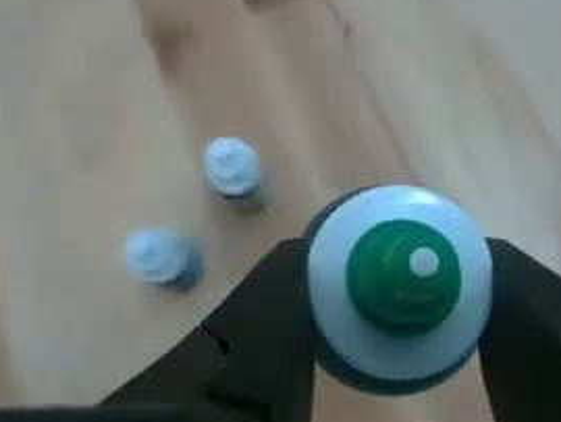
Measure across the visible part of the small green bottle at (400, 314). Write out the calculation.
Actual span ≈ 3.0 cm
Endpoints: (396, 185), (404, 393)
Apparent span = √((404 - 396)² + (393 - 185)²) = 208 px
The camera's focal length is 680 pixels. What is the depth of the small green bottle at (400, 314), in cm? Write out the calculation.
Depth = focal length · actual span / apparent span = 680 · 3.0 / 208 = 9.8 cm
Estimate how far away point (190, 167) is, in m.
0.267
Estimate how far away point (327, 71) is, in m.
0.276
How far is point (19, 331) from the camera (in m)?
0.250
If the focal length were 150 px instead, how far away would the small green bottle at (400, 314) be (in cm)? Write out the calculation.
Depth = focal length · actual span / apparent span = 150 · 3.0 / 208 = 2.2 cm
